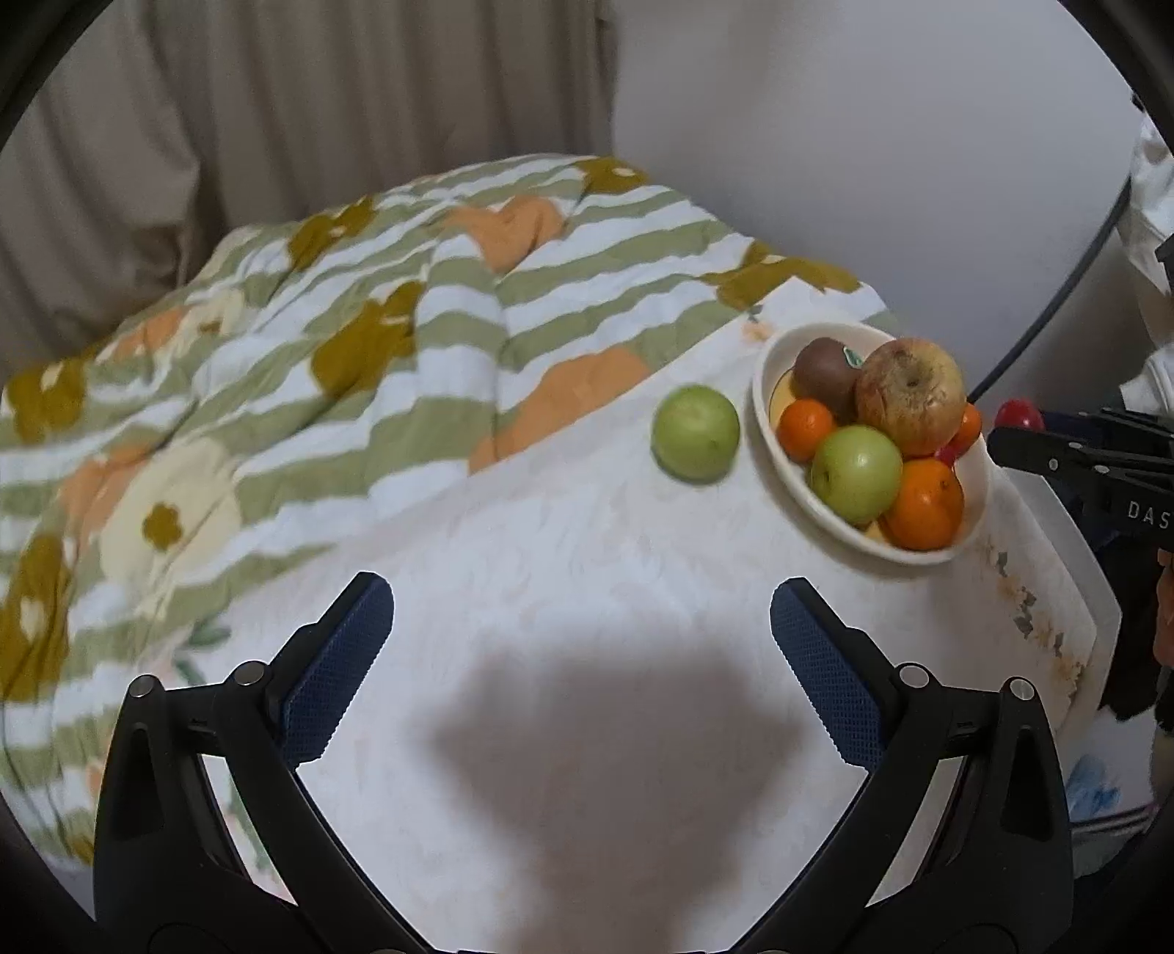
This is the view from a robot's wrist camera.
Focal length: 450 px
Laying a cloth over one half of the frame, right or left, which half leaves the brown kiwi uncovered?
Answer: left
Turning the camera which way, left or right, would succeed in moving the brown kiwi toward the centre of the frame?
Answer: right
